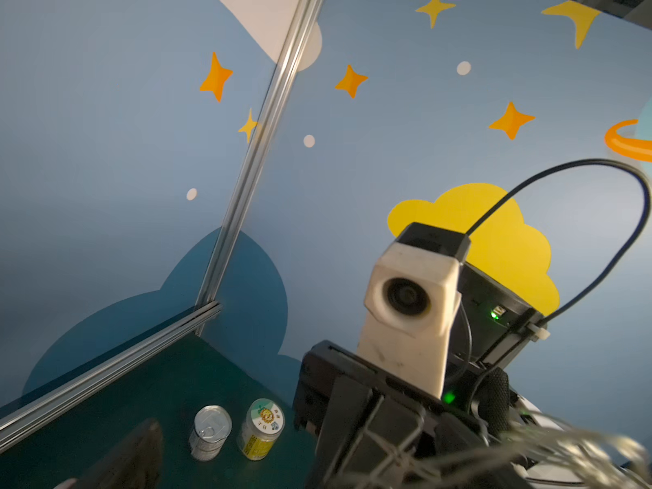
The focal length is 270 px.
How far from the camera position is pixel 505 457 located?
0.163 metres

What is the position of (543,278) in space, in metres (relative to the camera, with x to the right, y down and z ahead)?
(0.405, 0.062, 0.556)

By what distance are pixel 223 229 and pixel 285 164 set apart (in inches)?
8.34

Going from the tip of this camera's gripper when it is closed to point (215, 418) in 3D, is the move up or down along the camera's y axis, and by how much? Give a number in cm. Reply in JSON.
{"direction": "down", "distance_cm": 27.1}

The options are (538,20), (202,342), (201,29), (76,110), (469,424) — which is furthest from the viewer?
(202,342)

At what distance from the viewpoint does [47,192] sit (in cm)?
28.0

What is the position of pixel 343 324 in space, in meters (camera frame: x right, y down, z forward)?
(0.039, 0.185, 0.663)

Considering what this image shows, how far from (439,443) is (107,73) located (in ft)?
1.351

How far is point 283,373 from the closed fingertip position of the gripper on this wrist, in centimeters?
70.0

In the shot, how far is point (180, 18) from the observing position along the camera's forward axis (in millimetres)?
337

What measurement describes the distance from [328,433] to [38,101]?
0.366 meters

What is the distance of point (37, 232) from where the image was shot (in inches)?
11.30

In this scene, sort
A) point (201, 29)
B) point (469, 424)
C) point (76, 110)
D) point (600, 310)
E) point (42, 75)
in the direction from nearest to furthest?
point (469, 424) → point (42, 75) → point (76, 110) → point (201, 29) → point (600, 310)

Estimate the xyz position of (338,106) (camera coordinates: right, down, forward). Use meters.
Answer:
(0.022, -0.262, 0.583)

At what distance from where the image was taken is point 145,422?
480mm

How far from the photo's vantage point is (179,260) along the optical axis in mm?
556

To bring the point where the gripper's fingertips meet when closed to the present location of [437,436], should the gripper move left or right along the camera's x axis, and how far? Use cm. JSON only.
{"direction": "right", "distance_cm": 4.6}

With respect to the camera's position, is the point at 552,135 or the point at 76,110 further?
the point at 552,135

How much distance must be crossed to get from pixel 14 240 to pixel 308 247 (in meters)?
0.483

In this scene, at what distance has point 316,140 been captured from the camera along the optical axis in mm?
604

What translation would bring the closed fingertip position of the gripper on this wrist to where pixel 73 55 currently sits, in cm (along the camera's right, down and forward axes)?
(-23.5, -22.8, 16.2)

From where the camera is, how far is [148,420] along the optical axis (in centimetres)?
48.6

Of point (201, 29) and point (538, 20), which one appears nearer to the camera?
point (201, 29)

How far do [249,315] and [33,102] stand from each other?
22.54 inches

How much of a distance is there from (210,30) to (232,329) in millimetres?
623

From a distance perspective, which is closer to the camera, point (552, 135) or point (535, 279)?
point (552, 135)

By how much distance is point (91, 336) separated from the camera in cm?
43.4
